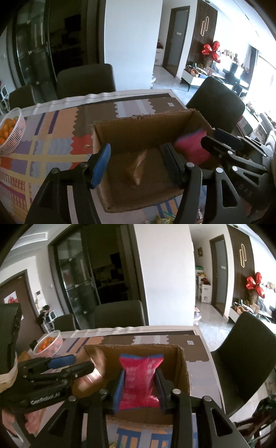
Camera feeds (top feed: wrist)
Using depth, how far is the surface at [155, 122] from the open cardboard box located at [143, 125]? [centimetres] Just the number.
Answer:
2.6
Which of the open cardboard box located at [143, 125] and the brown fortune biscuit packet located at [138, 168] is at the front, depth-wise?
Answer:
open cardboard box
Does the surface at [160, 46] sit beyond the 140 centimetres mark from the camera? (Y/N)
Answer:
Y
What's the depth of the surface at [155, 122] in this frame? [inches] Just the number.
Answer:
8.3
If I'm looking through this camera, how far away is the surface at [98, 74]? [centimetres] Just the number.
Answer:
54.1
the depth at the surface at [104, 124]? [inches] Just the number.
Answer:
7.0
